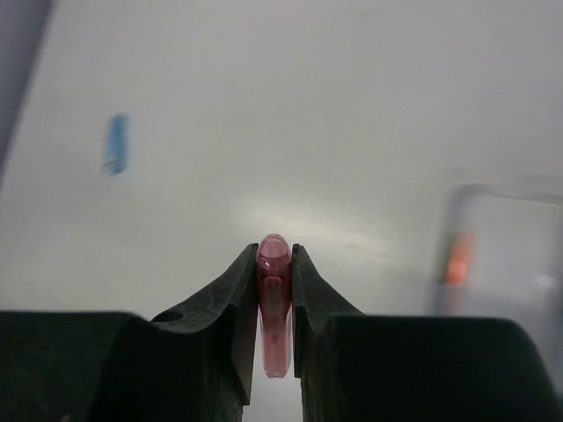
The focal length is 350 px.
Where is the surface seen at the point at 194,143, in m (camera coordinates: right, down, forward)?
(-0.119, -0.082, 0.435)

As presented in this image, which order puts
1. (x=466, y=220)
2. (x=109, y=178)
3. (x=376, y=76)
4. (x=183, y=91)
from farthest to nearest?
(x=109, y=178), (x=183, y=91), (x=376, y=76), (x=466, y=220)

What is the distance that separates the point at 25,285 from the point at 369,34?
60.5 cm

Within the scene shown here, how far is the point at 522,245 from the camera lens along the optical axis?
0.916 ft

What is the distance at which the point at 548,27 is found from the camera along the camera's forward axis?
297 millimetres

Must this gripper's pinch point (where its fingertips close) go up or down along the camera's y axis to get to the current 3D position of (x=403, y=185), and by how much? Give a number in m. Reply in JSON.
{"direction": "up", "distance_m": 0.040}

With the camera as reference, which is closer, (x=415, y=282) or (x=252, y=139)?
(x=415, y=282)

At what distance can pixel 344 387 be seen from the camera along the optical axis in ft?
0.097

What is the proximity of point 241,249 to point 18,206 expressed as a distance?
0.436 meters

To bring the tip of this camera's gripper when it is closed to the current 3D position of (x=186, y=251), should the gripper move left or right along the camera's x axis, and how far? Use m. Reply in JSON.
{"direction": "left", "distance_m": 0.119}

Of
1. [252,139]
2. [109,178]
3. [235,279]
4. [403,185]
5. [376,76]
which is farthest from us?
[109,178]

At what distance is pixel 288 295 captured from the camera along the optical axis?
12.7 centimetres

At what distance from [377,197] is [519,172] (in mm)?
120

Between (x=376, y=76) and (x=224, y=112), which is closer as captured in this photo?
(x=376, y=76)

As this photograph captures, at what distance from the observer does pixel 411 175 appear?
0.325 m

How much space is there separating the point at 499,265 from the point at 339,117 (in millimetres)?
204

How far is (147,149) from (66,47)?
287 millimetres

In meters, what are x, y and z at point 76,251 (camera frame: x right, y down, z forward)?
(-0.307, 0.061, 0.495)

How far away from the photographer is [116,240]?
18.35 inches

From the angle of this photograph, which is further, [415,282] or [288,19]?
[288,19]

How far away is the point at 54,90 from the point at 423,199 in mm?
605

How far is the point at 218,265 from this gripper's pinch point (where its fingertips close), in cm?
26.2

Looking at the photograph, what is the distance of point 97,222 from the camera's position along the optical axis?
1.595ft

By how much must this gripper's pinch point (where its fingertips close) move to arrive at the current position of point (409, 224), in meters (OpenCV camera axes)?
(0.117, -0.004, 0.170)

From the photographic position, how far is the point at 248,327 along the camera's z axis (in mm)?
99

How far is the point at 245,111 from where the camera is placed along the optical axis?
411mm

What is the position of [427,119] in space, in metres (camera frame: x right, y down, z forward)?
(0.131, -0.085, 0.327)
